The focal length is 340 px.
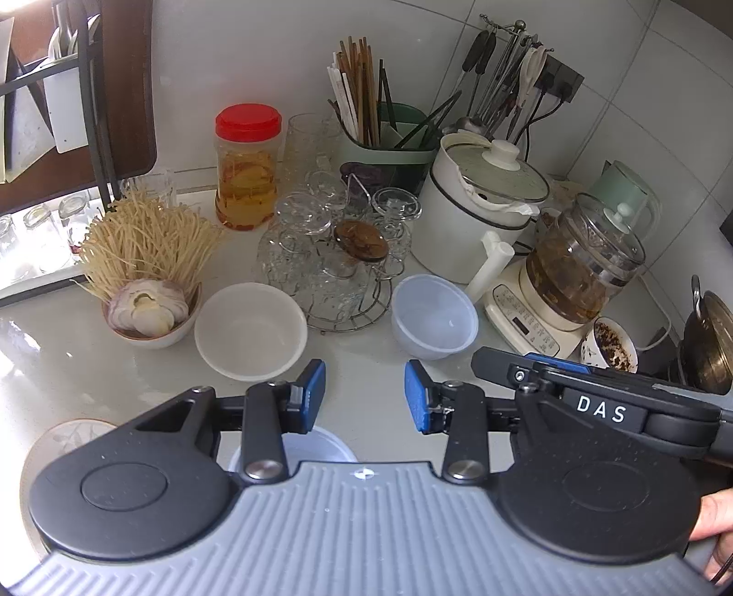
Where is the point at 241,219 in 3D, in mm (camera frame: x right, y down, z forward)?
(-184, -103, 479)

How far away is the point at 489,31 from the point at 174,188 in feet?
1.773

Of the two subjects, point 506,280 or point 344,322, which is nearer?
point 344,322

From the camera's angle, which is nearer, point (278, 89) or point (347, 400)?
point (347, 400)

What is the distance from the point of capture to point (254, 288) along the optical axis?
376 millimetres

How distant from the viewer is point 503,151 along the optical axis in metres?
0.420

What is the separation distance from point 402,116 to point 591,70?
1.923 feet

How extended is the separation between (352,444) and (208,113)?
18.63 inches

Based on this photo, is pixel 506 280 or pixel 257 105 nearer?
pixel 257 105

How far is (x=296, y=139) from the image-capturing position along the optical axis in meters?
0.445

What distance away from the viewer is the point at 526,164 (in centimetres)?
46.9

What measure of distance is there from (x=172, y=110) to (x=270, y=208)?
219mm

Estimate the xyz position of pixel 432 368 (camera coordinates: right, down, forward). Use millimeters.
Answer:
(85, 100, 425)

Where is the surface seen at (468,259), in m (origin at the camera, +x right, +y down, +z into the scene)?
(0.148, -0.043, 0.485)

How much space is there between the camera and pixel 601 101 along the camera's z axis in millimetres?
702

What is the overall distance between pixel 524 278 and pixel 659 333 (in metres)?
0.526

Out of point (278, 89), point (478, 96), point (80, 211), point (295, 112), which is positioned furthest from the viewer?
point (478, 96)

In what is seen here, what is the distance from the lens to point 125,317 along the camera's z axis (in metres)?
0.264

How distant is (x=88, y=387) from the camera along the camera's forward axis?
28.0 centimetres

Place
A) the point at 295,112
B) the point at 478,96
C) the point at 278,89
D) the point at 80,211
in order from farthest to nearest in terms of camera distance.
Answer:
the point at 478,96
the point at 295,112
the point at 278,89
the point at 80,211

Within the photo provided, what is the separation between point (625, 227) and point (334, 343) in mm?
447

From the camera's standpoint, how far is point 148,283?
27.7 centimetres

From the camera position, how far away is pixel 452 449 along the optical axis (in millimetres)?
68
